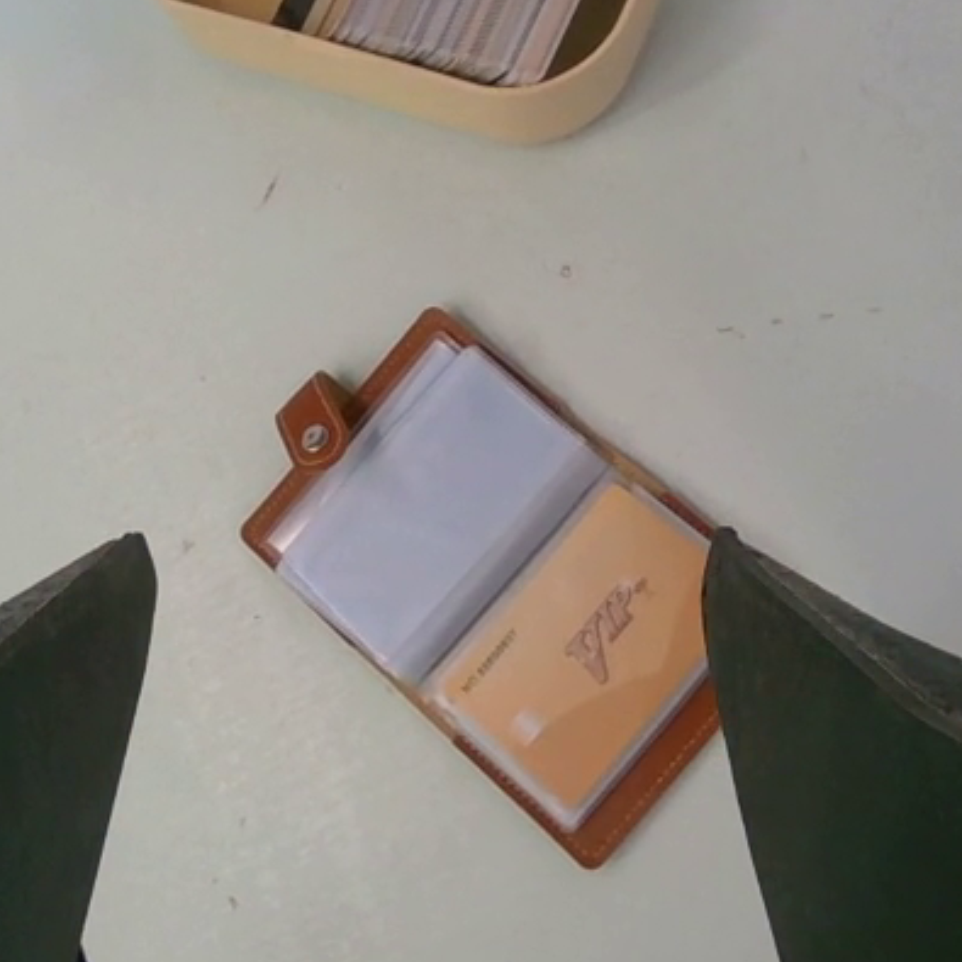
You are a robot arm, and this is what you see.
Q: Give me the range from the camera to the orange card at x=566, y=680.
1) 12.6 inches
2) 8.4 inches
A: 1
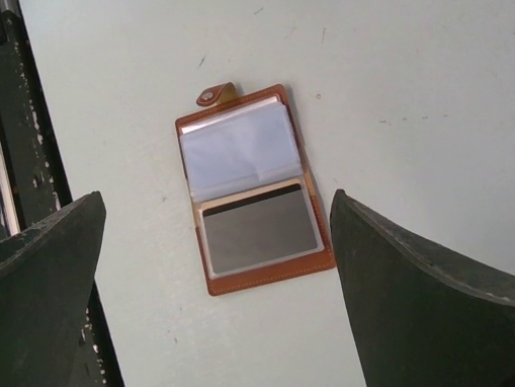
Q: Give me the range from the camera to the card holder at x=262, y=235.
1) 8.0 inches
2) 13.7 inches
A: 2
